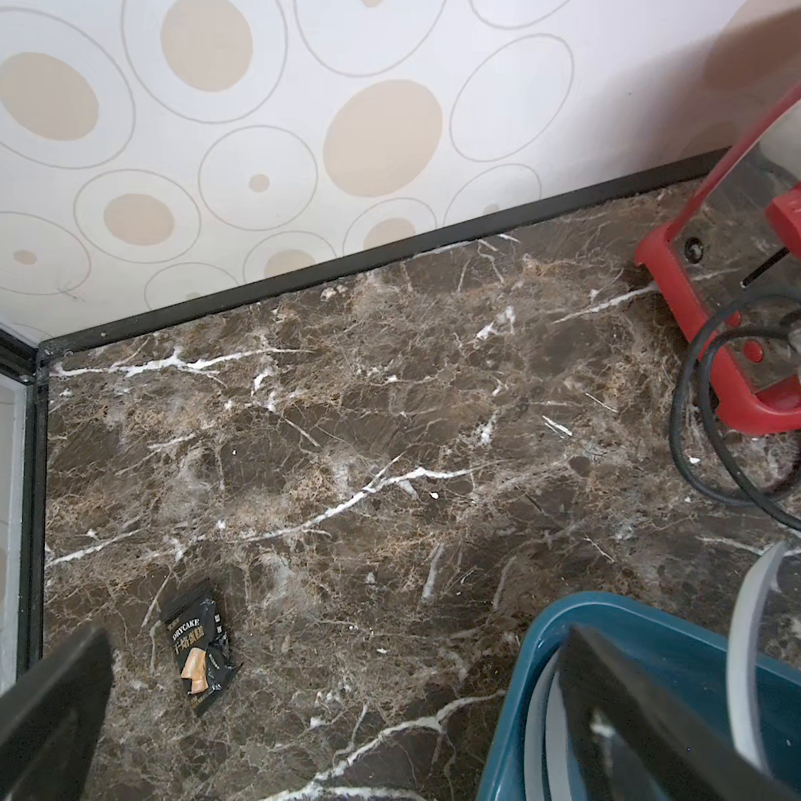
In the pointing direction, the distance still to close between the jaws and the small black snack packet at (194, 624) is 18 centimetres.
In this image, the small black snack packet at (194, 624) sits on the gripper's left.
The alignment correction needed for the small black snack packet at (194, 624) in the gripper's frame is 11 centimetres to the left and 23 centimetres down.
